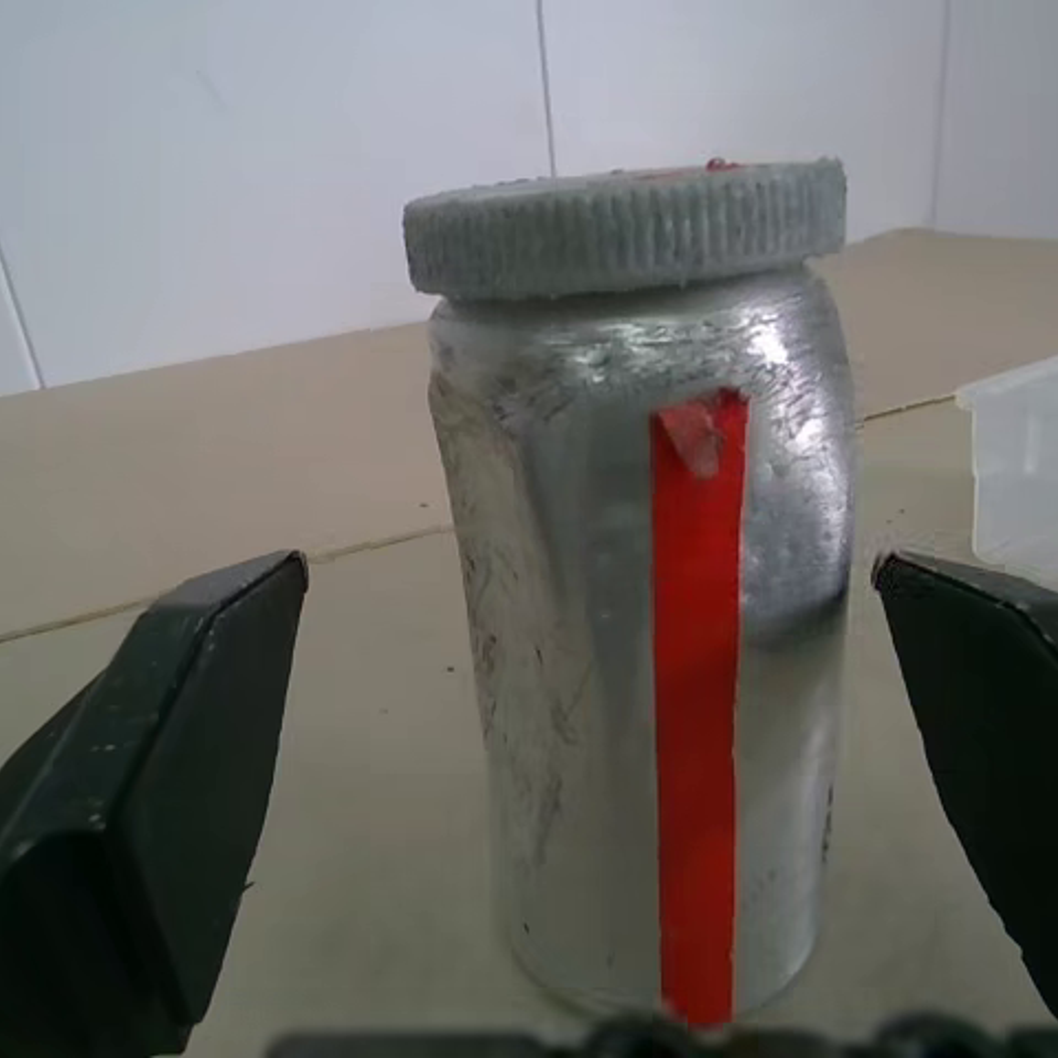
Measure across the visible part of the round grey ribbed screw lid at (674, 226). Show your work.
Real span ≈ 4.7 cm
Edges: (405, 252), (844, 210)
Span in pixels = sqrt((844 - 405)^2 + (252 - 210)^2) = 441 px
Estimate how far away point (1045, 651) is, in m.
0.071
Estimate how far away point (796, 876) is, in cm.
11.0
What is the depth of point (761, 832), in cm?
10.3
